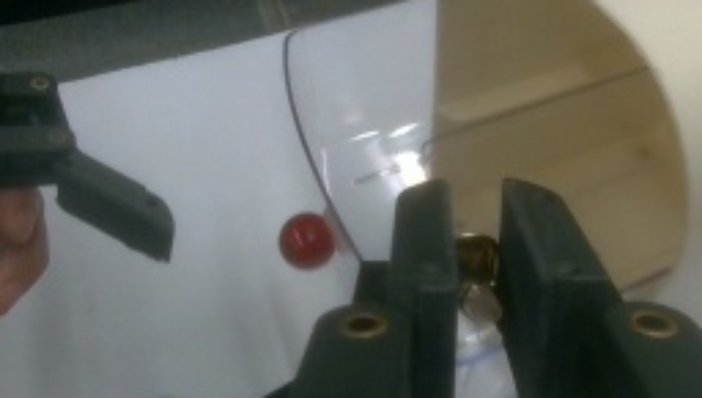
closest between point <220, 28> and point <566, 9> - point <566, 9>
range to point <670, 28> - 5 in
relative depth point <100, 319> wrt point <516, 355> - 9 in
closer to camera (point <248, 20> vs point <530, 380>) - point <530, 380>
